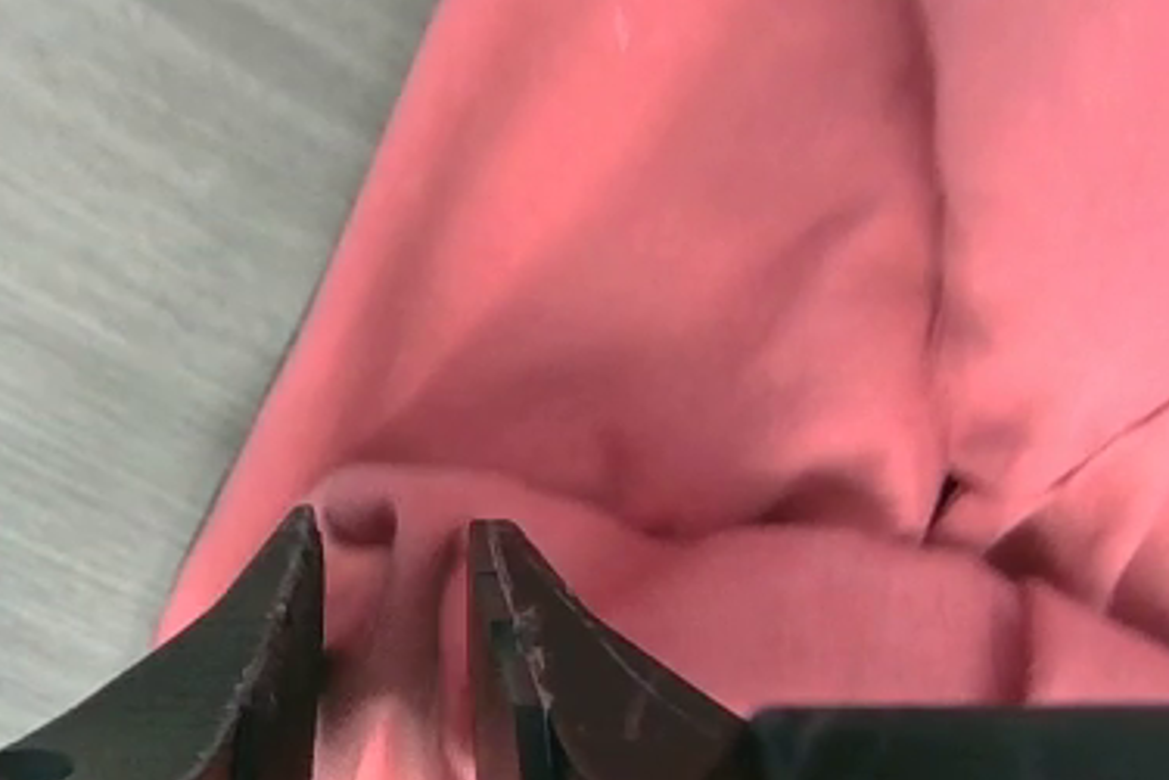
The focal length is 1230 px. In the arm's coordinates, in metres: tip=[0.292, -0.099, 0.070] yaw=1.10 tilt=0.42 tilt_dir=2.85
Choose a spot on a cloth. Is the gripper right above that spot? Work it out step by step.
Cloth: pixel (906, 122)
Going straight down, the gripper lands at: (429, 374)
Gap right in the image ≈ 0.067 m
Gap up in the image ≈ 0.042 m
Image right, in the arm's axes = (cos(yaw), sin(yaw)) = (cos(1.10), sin(1.10)) = (0.454, 0.891)
Image up, in the arm's axes = (-sin(yaw), cos(yaw)) = (-0.891, 0.454)
Move = gap right × image right + gap up × image up = 0.067 × (0.454, 0.891) + 0.042 × (-0.891, 0.454) = (-0.007, 0.079) m
New position = tip + move = (0.292, -0.099) + (-0.007, 0.079) = (0.285, -0.020) m
Distance to move = √((-0.007)² + 0.079²) = 0.079 m
Lined up (within 0.02 m)? 0.079 ≥ 0.02, so no
